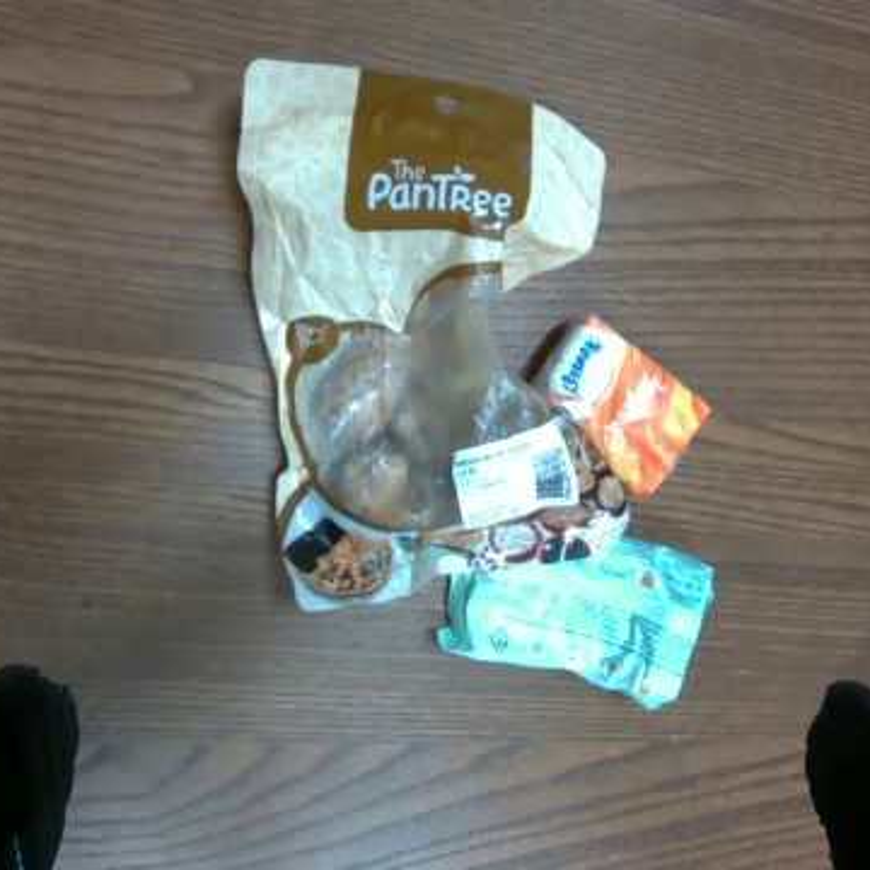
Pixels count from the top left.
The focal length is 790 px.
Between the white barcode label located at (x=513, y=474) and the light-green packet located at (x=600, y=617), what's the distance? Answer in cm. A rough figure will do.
8cm
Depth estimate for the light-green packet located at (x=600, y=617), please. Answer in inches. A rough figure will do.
14in
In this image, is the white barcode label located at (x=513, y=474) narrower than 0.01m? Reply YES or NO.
NO
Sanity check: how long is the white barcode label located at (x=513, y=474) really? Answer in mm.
46mm
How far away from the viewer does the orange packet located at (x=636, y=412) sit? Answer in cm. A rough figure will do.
35cm
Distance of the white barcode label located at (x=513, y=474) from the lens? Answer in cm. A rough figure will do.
31cm
